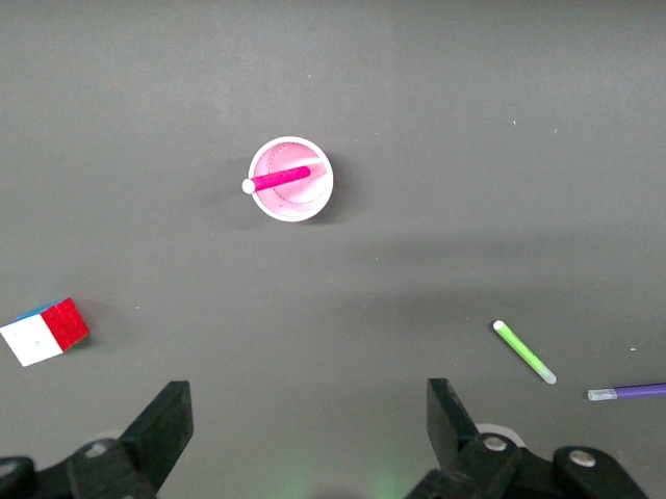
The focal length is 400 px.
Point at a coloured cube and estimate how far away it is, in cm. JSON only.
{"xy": [45, 332], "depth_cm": 52.0}
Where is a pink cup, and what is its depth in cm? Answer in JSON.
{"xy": [297, 200], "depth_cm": 52.5}
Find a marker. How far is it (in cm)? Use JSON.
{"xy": [501, 327], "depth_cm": 56.5}
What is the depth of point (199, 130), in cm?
51.0
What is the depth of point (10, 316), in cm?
57.7
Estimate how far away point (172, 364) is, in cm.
59.6
